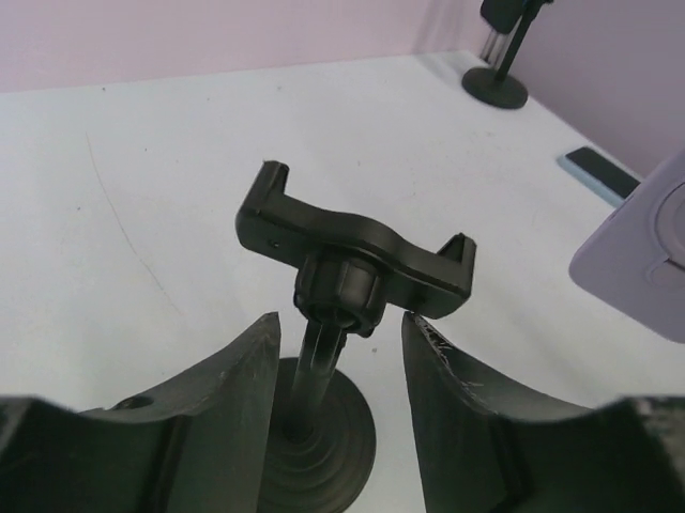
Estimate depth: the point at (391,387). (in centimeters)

Estimated at 32.7cm.

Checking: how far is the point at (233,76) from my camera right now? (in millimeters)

It's 572mm away.

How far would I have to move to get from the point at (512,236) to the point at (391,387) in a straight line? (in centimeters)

roughly 24.2cm

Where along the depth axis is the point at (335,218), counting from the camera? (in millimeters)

Approximately 125mm.

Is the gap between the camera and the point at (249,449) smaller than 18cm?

yes

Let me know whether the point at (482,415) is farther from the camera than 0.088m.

no

